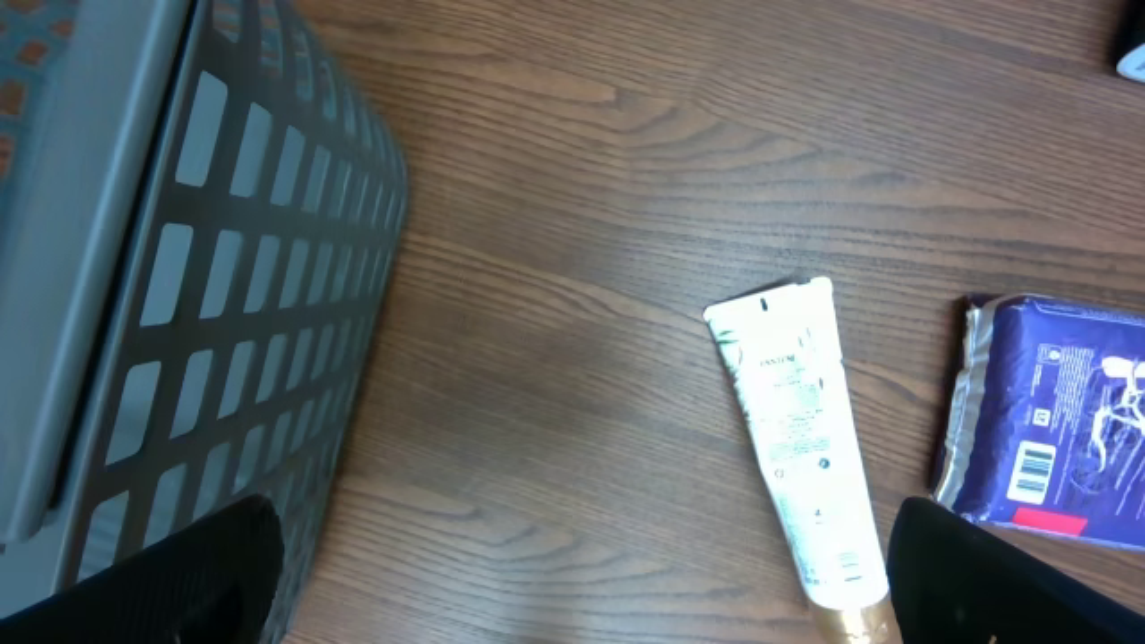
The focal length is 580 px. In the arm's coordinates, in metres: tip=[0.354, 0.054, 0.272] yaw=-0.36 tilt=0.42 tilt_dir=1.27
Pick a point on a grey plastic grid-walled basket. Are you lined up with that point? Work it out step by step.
Grey plastic grid-walled basket: pixel (233, 324)
Where the gripper would land: (586, 358)
Error right in the picture ≈ -0.108 m
Error up in the picture ≈ 0.029 m
Picture right, in the arm's axes = (cos(yaw), sin(yaw)) = (cos(-0.36), sin(-0.36)) = (0.936, -0.352)
Picture up, in the arm's axes = (-sin(yaw), cos(yaw)) = (0.352, 0.936)
Move = error right * picture right + error up * picture up = -0.108 * (0.936, -0.352) + 0.029 * (0.352, 0.936) = (-0.091, 0.065) m
Goal = tip + move = (0.354, 0.054) + (-0.091, 0.065) = (0.263, 0.119) m
Length of the move = sqrt((-0.091)^2 + 0.065^2) = 0.112 m
Lined up (within 0.02 m)? 0.112 >= 0.02, so no
